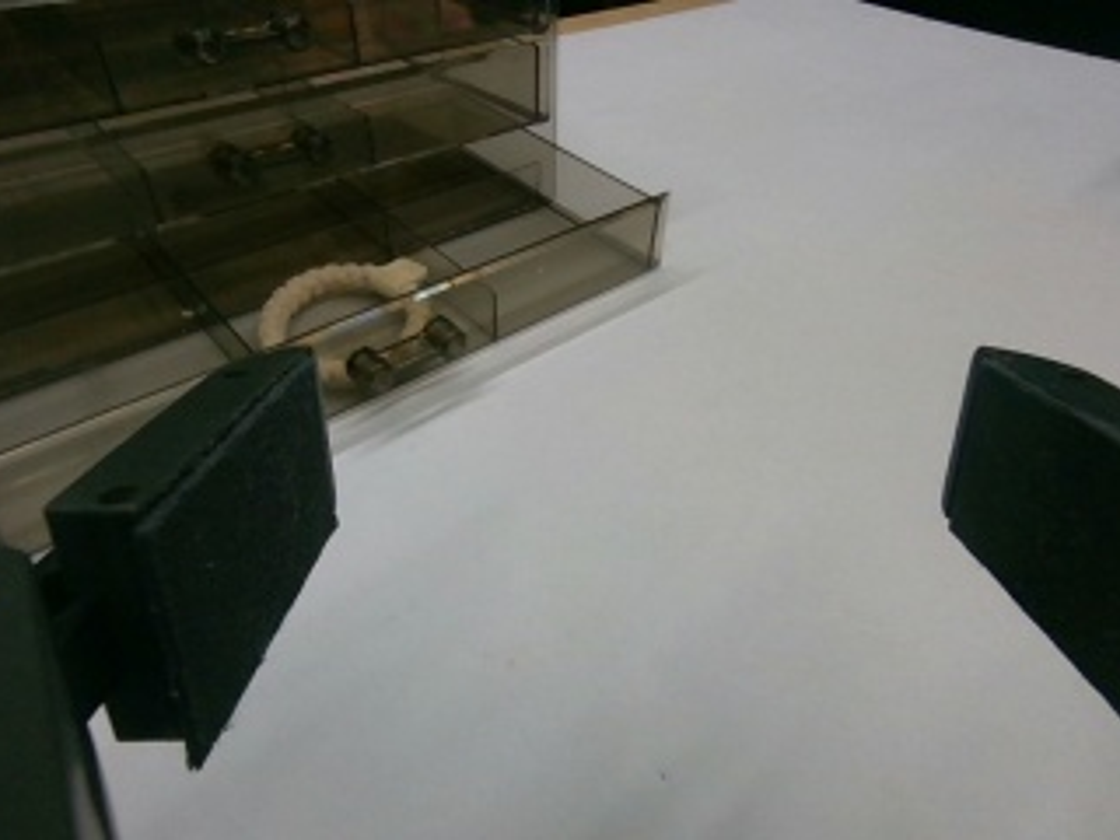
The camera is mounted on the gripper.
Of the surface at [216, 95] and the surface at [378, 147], the surface at [216, 95] is higher.
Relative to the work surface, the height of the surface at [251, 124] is 66 mm.
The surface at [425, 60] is 74 mm above the work surface.
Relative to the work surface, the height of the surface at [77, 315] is 17 mm.
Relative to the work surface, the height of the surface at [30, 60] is 92 mm.
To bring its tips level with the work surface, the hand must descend 82 mm.
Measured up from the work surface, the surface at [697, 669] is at 0 mm.
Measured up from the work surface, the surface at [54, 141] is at 73 mm.
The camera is 148 mm above the work surface.
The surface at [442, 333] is 20 mm above the work surface.
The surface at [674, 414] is 0 mm above the work surface.
